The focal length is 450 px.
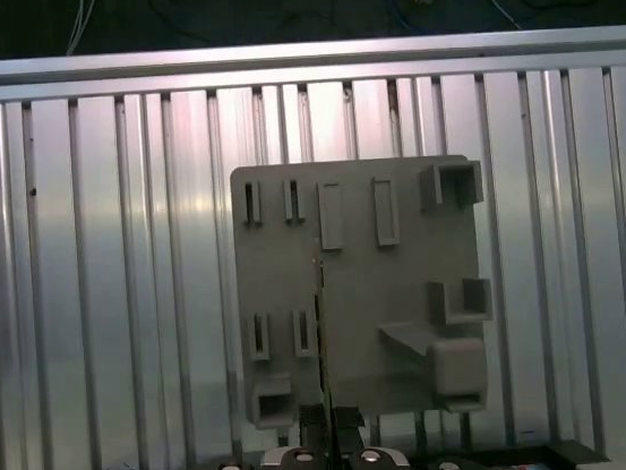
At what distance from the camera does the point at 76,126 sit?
1.265 feet

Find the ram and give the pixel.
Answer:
(320, 316)

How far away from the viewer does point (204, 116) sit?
391 millimetres

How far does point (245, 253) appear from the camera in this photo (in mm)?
375

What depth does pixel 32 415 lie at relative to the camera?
360 millimetres

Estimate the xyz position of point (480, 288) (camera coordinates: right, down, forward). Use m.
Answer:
(0.132, 0.042, 0.356)

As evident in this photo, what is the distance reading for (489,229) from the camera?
399 millimetres

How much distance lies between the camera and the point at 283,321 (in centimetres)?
37.3

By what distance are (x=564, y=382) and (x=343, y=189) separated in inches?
10.15

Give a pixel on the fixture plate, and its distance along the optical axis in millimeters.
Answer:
(392, 280), 381 millimeters

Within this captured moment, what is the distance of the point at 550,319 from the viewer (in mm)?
397

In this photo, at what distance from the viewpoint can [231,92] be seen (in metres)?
0.394

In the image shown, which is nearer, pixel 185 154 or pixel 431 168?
pixel 431 168

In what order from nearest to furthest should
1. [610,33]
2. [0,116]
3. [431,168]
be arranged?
[431,168], [0,116], [610,33]

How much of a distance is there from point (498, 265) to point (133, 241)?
0.318 meters

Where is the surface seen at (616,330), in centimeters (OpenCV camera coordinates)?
(27.0, 8.5, 39.9)

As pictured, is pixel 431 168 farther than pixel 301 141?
No

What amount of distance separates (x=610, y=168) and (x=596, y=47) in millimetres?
113

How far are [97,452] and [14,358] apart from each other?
0.106 m
